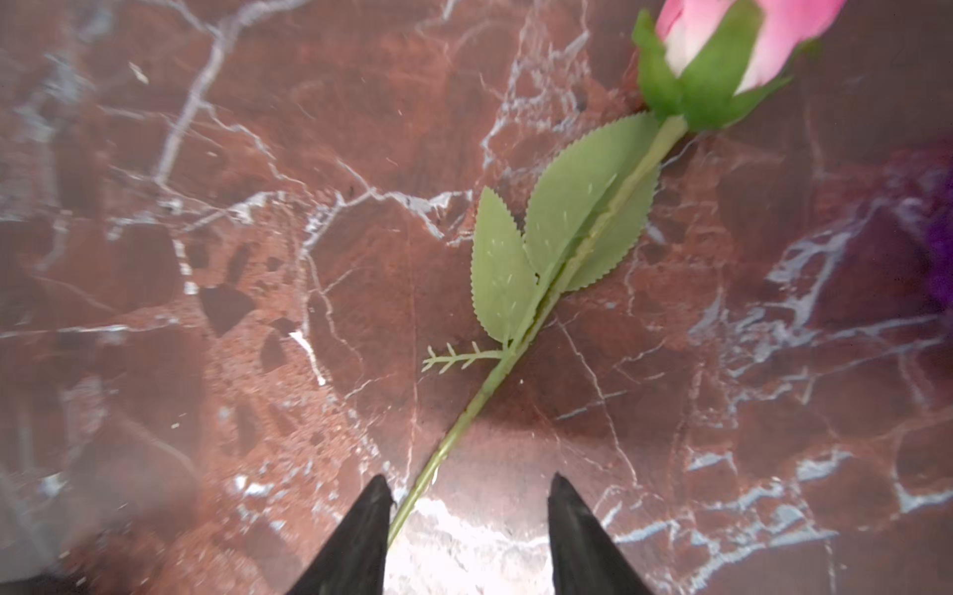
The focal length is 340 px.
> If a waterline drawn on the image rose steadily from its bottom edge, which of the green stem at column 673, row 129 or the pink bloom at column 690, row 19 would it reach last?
The pink bloom
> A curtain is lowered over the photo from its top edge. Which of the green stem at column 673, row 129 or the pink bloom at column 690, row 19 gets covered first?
The pink bloom
